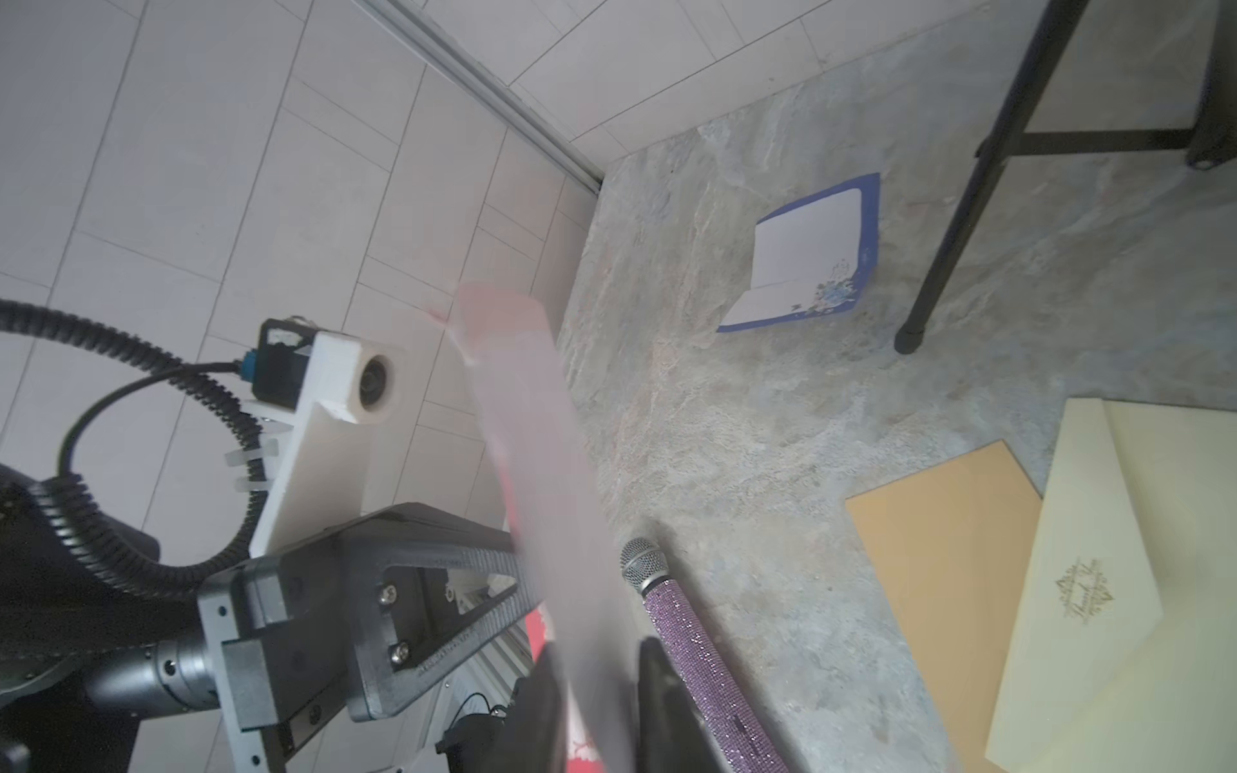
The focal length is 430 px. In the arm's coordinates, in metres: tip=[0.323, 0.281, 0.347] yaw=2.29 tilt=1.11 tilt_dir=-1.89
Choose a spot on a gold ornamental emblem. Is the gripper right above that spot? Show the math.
Gold ornamental emblem: pixel (1080, 593)
Where the gripper would land: (935, 635)
Offset right in the image ~ 0.080 m
Offset up in the image ~ 0.024 m
Image right, in the arm's axes = (cos(yaw), sin(yaw)) = (cos(2.29), sin(2.29)) = (-0.659, 0.752)
Image up, in the arm's axes = (-sin(yaw), cos(yaw)) = (-0.752, -0.659)
Move = offset right * image right + offset up * image up = 0.080 * (-0.659, 0.752) + 0.024 * (-0.752, -0.659) = (-0.071, 0.044) m
Target = tip + move = (0.323, 0.281) + (-0.071, 0.044) = (0.252, 0.325) m
Distance to move = sqrt((-0.071)**2 + 0.044**2) = 0.084 m
Lined up (within 0.02 m)? 0.084 >= 0.02, so no
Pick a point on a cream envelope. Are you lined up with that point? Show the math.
Cream envelope: pixel (1099, 507)
Where the gripper would land: (935, 635)
Offset right in the image ~ 0.102 m
Offset up in the image ~ 0.070 m
Image right, in the arm's axes = (cos(yaw), sin(yaw)) = (cos(2.29), sin(2.29)) = (-0.659, 0.752)
Image up, in the arm's axes = (-sin(yaw), cos(yaw)) = (-0.752, -0.659)
Move = offset right * image right + offset up * image up = 0.102 * (-0.659, 0.752) + 0.070 * (-0.752, -0.659) = (-0.120, 0.031) m
Target = tip + move = (0.323, 0.281) + (-0.120, 0.031) = (0.203, 0.312) m
Distance to move = sqrt((-0.120)**2 + 0.031**2) = 0.124 m
Lined up (within 0.02 m)? 0.124 >= 0.02, so no
